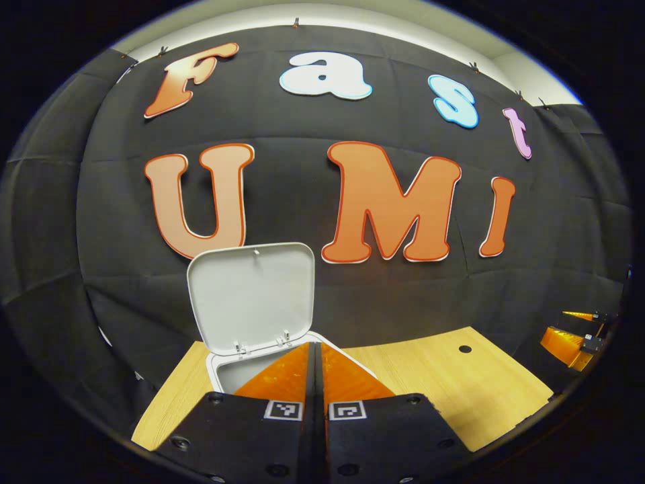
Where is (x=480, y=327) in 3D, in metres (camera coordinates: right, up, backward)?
(0.718, -0.426, -0.696)

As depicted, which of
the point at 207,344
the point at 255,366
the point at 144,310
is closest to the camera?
the point at 207,344

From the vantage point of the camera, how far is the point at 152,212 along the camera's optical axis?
0.445 meters

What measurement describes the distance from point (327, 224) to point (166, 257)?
45.7cm

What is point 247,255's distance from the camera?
0.282m

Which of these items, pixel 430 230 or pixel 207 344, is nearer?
pixel 207 344

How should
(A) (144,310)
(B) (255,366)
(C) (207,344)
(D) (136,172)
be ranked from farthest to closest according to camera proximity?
(A) (144,310) > (D) (136,172) > (B) (255,366) > (C) (207,344)

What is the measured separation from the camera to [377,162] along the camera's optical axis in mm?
475

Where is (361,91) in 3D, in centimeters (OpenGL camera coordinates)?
(10.8, 44.3, -41.9)

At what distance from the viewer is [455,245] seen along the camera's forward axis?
1.828 feet

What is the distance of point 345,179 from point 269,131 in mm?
224

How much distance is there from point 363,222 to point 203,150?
44.5 centimetres

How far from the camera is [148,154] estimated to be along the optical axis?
398 mm

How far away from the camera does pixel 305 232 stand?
508mm

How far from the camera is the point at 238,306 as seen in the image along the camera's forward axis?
298 millimetres

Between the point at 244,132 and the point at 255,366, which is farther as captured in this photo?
the point at 244,132

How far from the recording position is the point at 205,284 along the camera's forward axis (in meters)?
0.257

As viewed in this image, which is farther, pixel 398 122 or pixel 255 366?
pixel 398 122

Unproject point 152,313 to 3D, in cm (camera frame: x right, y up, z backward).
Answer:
(-55.4, -26.5, -50.2)

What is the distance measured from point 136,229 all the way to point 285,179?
0.459 m

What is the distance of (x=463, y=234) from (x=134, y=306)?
1.075 m

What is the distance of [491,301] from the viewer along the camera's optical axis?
662 mm

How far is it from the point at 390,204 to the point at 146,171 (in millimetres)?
658
